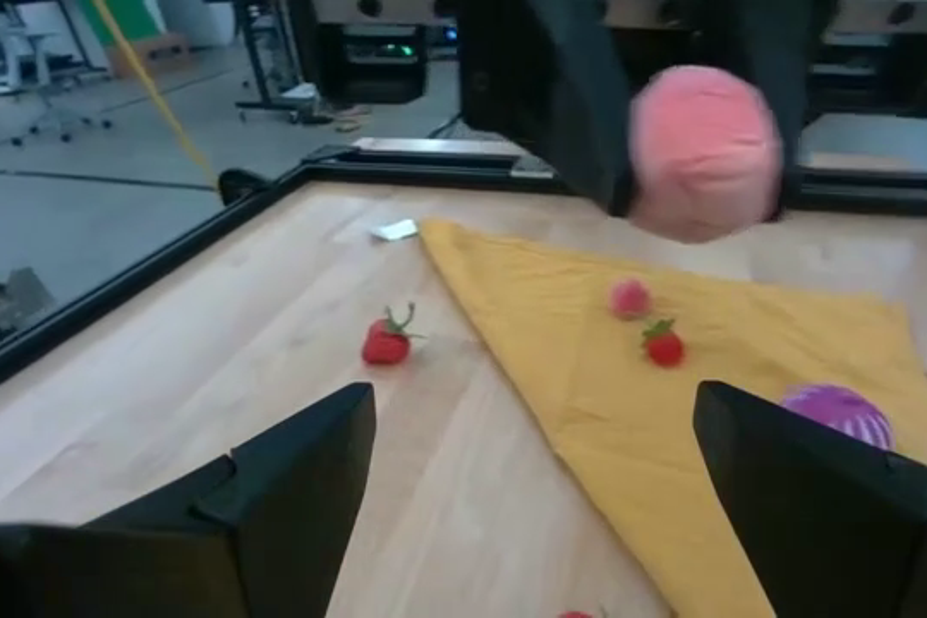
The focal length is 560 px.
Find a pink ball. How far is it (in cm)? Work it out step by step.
Location: (702, 139)
Edge pixels: (705, 67), (705, 241)
Size in the image = 241 − 67 = 174 px
True size ≈ 3.0 cm
Distance = focal length × true size / size in the image = 560 × 3.0 / 174 = 9.7 cm
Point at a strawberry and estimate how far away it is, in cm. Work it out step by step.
Location: (665, 351)
Edge pixels: (654, 323), (672, 366)
Size in the image = √((672 − 654)² + (366 − 323)²) = 47 px
True size ≈ 3.1 cm
Distance = focal length × true size / size in the image = 560 × 3.1 / 47 = 36.9 cm
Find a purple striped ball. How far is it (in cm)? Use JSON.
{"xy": [830, 404], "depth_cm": 28.4}
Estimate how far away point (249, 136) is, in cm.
379.1
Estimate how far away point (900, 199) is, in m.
0.538
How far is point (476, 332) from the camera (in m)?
0.431
